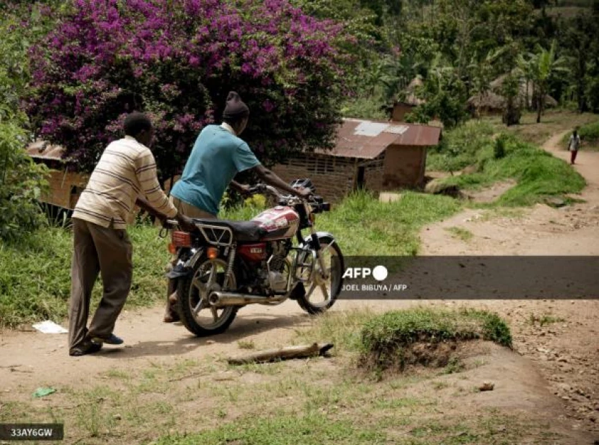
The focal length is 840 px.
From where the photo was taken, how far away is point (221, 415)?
4957 mm

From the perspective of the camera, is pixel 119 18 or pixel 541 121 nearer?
pixel 119 18

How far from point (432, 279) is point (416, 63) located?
3271cm

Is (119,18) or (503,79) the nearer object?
(119,18)

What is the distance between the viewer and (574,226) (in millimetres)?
15359

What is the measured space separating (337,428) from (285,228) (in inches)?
125

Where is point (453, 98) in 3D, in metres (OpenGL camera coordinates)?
(6.80, 5.46, -36.94)

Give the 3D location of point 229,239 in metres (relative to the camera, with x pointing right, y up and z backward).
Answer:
(-0.58, -0.14, -6.98)

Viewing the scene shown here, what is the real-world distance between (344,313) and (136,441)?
3249mm

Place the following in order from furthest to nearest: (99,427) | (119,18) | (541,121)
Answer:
1. (541,121)
2. (119,18)
3. (99,427)

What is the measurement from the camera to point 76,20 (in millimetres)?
14438

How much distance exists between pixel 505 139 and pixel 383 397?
1015 inches

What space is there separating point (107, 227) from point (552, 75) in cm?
3911

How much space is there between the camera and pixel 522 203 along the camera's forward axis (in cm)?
1752

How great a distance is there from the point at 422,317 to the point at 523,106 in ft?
135

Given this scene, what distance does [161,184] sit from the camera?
15.3 metres

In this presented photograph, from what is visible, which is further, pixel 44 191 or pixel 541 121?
pixel 541 121

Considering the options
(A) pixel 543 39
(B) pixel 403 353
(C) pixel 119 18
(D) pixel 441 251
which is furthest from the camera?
(A) pixel 543 39

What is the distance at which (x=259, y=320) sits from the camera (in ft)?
25.4

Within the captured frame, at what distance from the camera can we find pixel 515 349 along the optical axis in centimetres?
639

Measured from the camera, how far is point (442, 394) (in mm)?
5012

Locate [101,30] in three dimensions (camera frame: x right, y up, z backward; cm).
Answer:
(-331, 322, -1400)

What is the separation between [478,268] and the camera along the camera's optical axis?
431 inches
